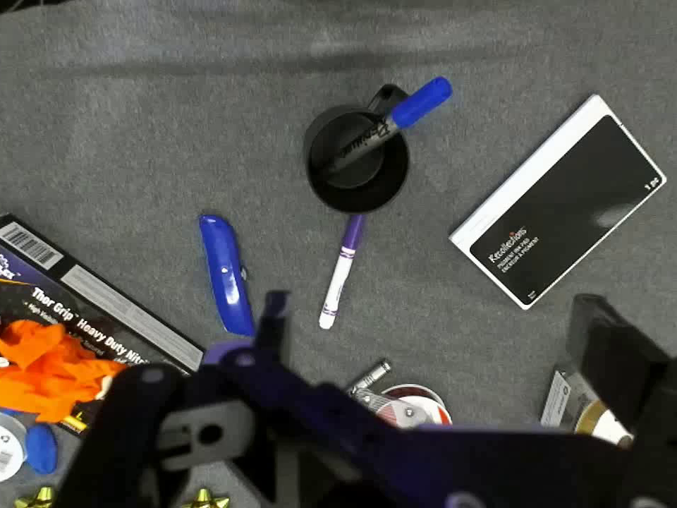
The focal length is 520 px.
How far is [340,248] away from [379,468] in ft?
1.529

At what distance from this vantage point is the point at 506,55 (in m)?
0.493

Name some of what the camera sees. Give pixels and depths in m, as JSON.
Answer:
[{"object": "crumpled orange glove", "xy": [46, 370], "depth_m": 0.490}]

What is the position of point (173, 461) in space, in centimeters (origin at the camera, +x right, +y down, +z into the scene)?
(-3.5, 4.4, 10.9)

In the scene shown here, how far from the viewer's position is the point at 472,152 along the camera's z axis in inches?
20.51

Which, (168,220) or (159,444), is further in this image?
(168,220)

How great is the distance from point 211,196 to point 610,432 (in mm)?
466

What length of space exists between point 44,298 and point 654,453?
509mm

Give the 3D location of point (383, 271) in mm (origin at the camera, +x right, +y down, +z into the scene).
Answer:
(48, 19, 556)

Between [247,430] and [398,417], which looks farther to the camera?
[398,417]

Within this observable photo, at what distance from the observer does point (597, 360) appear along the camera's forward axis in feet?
0.475

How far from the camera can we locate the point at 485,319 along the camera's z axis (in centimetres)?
58.5

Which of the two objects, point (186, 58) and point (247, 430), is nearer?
point (247, 430)

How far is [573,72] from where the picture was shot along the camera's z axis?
1.651 ft

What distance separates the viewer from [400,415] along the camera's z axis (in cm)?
59.0

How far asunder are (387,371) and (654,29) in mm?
438

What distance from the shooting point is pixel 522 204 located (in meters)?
0.525

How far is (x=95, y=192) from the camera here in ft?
1.652
